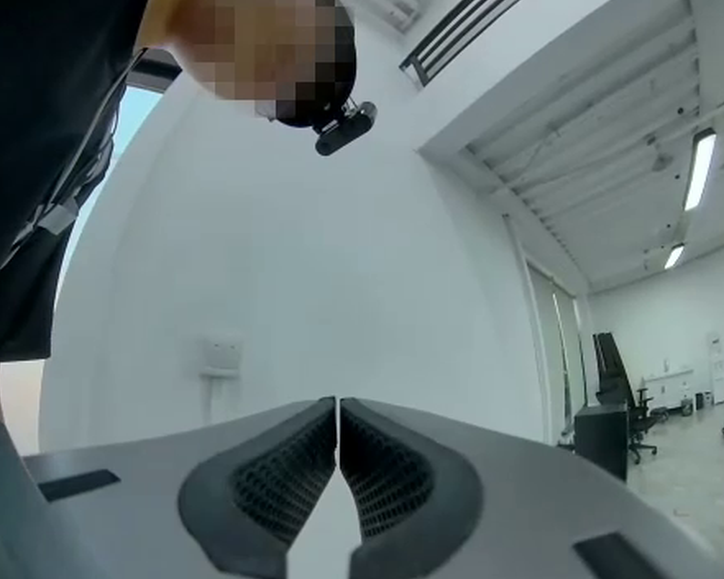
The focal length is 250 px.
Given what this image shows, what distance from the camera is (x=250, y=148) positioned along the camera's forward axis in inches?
25.85

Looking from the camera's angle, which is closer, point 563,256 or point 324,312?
point 324,312

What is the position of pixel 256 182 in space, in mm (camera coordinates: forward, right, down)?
(643, -304, -312)

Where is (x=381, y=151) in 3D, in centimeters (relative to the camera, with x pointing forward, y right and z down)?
(106.2, 10.2, -64.3)

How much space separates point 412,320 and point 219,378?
2.064 ft

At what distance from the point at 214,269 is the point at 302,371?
12.92 inches

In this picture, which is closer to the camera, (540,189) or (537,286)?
(540,189)

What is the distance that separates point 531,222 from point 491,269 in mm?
1258

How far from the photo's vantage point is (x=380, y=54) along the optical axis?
1.576m

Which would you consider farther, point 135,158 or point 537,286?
point 537,286

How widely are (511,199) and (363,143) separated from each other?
60.69 inches

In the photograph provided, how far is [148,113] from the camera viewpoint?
470 mm

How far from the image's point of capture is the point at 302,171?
0.752 metres

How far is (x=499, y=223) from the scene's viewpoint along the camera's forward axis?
1.780 m

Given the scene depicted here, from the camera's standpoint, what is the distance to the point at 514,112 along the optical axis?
121.5 centimetres

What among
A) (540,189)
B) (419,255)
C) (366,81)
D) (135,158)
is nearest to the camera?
(135,158)

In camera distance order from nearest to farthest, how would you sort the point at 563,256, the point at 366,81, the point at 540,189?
the point at 366,81 < the point at 540,189 < the point at 563,256

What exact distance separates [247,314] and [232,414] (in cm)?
22.9

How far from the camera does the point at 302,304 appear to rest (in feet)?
2.086

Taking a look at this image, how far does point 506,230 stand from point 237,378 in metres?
2.083

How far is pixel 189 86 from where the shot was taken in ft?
1.860

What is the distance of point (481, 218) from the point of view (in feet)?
5.077

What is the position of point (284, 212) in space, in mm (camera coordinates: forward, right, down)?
(673, -222, -224)
